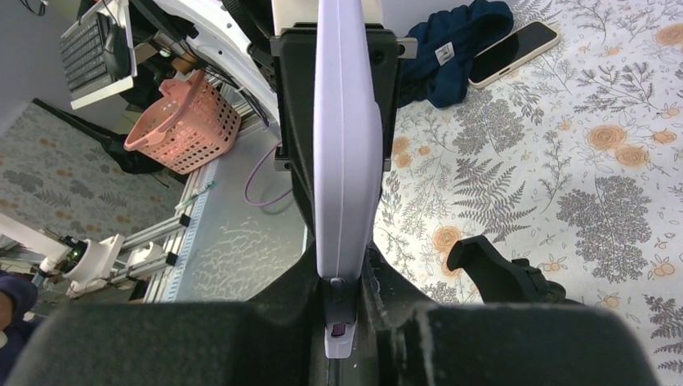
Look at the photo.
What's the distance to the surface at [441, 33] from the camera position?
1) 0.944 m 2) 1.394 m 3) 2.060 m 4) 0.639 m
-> 4)
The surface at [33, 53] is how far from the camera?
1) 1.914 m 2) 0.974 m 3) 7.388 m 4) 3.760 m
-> 1)
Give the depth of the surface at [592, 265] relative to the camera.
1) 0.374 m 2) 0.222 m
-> 1)
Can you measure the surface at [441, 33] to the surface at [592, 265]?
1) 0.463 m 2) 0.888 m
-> 1)
